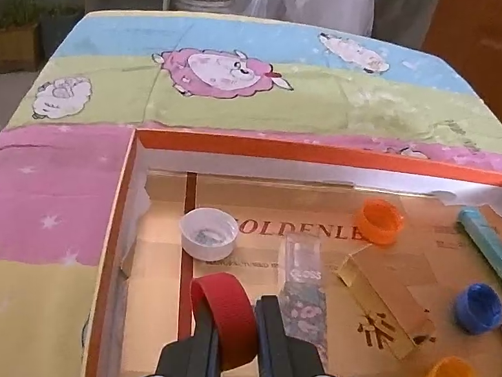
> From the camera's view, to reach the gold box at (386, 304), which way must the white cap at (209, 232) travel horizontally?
right
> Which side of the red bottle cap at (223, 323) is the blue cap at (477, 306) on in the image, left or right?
right
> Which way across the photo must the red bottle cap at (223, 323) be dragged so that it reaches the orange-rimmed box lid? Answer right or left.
right
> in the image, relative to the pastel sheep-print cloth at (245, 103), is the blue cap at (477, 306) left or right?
right
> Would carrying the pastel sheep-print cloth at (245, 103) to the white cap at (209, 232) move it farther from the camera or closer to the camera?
closer
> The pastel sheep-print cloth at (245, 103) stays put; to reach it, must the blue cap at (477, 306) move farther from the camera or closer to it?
farther
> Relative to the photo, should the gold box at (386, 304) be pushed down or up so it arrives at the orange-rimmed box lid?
up
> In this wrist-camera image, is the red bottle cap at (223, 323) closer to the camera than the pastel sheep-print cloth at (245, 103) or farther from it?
closer
